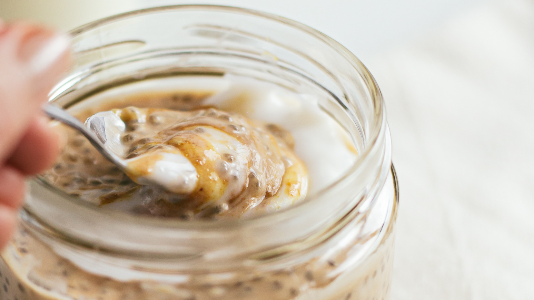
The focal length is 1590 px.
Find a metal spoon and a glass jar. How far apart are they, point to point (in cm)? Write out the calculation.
Metal spoon: pixel (137, 166), depth ~ 32.9 cm
Glass jar: pixel (203, 289), depth ~ 31.8 cm
Gap in the image plane ~ 2.8 cm
Depth gap = 32.9 - 31.8 = 1.1 cm
Distance = sqrt(gap in the image plane**2 + depth gap**2) = sqrt(2.8**2 + 1.1**2) = 3.0 cm
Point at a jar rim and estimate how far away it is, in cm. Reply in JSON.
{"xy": [251, 226], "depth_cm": 30.8}
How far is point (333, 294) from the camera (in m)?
0.325
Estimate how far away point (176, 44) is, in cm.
38.5
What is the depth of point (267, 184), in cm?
34.1
